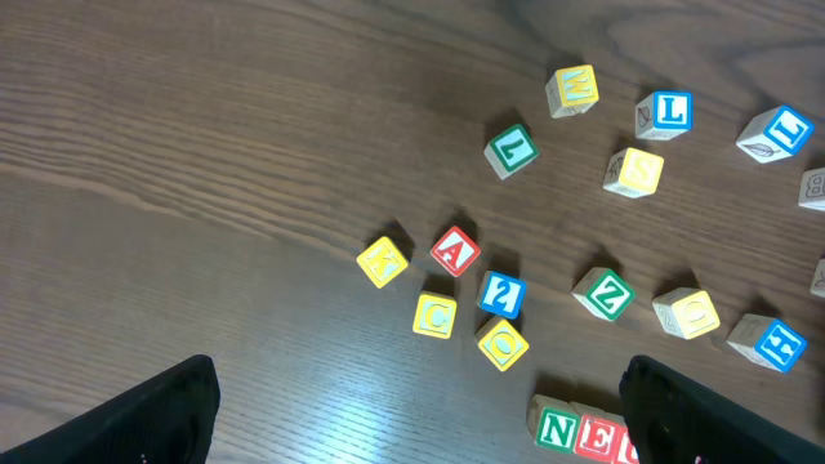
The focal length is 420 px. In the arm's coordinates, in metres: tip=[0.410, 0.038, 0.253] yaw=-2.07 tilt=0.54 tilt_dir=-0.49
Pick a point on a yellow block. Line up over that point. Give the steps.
Yellow block: at (436, 307)
Spot straight below the gripper: (415, 299)
Offset right in the picture ≈ 0.017 m
Offset up in the picture ≈ -0.004 m
Picture right, in the arm's axes = (cos(yaw), sin(yaw)) = (cos(-2.07), sin(-2.07)) = (-0.479, -0.878)
Picture up, in the arm's axes = (-sin(yaw), cos(yaw)) = (0.878, -0.479)
Move = offset right × picture right + offset up × picture up = 0.017 × (-0.479, -0.878) + (-0.004) × (0.878, -0.479) = (-0.012, -0.013) m
New position = tip + move = (0.410, 0.038) + (-0.012, -0.013) = (0.398, 0.025) m
Length of the move = √((-0.012)² + (-0.013)²) = 0.018 m
Lined up to begin with (within 0.02 m)? 0.018 < 0.02, so yes
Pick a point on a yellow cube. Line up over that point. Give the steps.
Yellow cube: at (382, 262)
Spot straight below the gripper: (415, 299)
Offset right in the picture ≈ -0.026 m
Offset up in the picture ≈ 0.030 m
Picture right, in the arm's axes = (cos(yaw), sin(yaw)) = (cos(-2.07), sin(-2.07)) = (-0.479, -0.878)
Picture up, in the arm's axes = (-sin(yaw), cos(yaw)) = (0.878, -0.479)
Move = offset right × picture right + offset up × picture up = -0.026 × (-0.479, -0.878) + 0.030 × (0.878, -0.479) = (0.039, 0.008) m
New position = tip + move = (0.410, 0.038) + (0.039, 0.008) = (0.449, 0.046) m
Length of the move = √(0.039² + 0.008²) = 0.040 m
Lined up to begin with (within 0.02 m)? 0.040 ≥ 0.02, so no
